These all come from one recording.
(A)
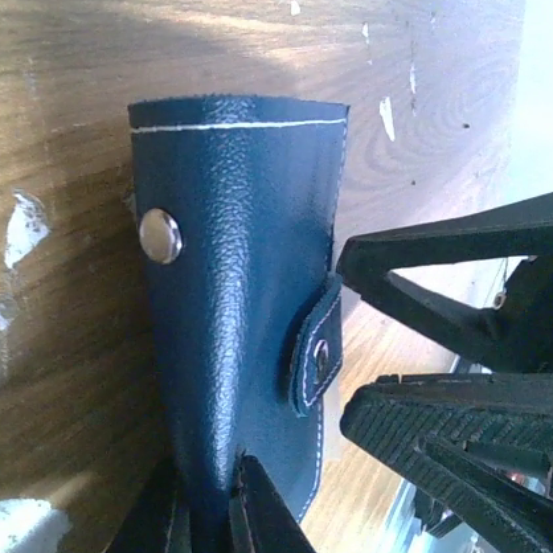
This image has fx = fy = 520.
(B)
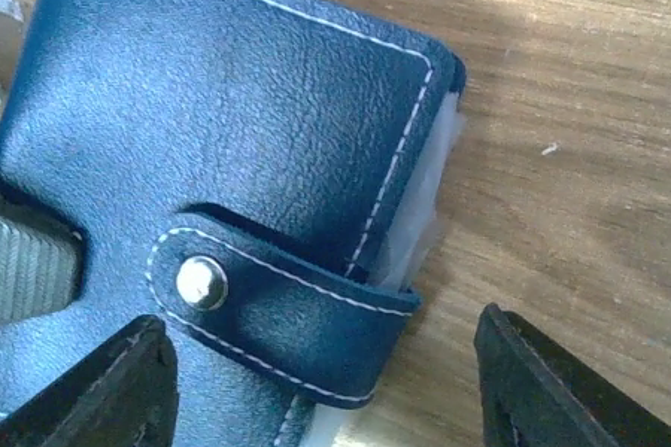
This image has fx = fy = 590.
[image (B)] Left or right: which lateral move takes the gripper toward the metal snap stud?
left
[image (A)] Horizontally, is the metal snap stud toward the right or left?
left
